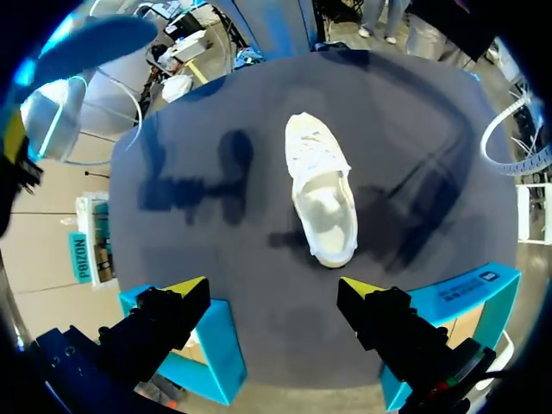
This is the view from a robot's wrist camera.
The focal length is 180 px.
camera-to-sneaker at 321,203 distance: 26.8 centimeters
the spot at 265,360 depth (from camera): 38.0 centimeters
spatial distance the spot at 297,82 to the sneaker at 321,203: 32.6 centimeters
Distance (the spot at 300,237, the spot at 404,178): 25.7 centimeters
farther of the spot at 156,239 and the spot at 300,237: the spot at 156,239
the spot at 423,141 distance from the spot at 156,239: 77.6 centimeters
